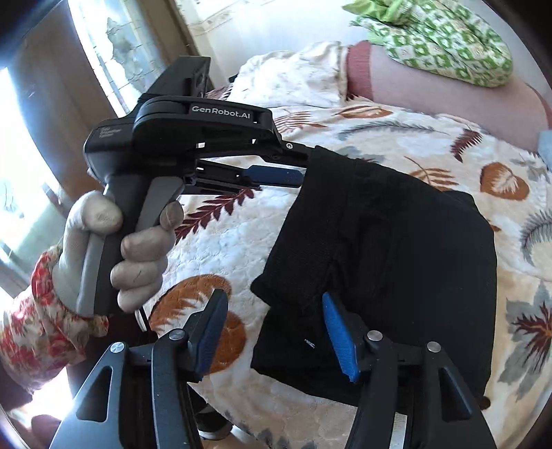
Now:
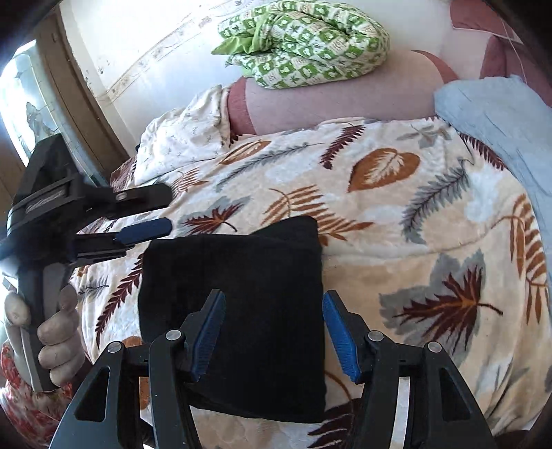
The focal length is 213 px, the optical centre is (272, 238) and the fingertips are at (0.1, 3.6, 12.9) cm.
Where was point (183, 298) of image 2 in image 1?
[362, 238]
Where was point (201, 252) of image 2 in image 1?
[395, 186]
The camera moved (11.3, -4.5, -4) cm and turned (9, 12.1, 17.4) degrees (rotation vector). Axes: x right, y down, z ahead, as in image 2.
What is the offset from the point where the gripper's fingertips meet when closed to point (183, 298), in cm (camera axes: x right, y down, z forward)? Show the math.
In image 1: (362, 238)
Lens distortion: too large to triangulate
Depth ≈ 17.5 cm
Right of the camera ≈ -8.1 cm
Down from the camera ≈ 5.4 cm
From the fingertips = (right, down, depth) − fingertips = (-8.1, 5.4, 17.5) − (0.1, 3.6, 12.9) = (-8.2, 1.8, 4.6) cm
Would closing now pinch that exact spot? no
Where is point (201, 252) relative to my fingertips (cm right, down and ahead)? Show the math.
In image 1: (395, 186)
Lens distortion: too large to triangulate
Depth ≈ 19.3 cm
Right of the camera ≈ -6.8 cm
Down from the camera ≈ 1.4 cm
From the fingertips = (right, down, depth) − fingertips = (-6.8, 1.4, 19.3) − (0.1, 3.6, 12.9) = (-6.9, -2.2, 6.4) cm
Would closing now pinch that exact spot? no
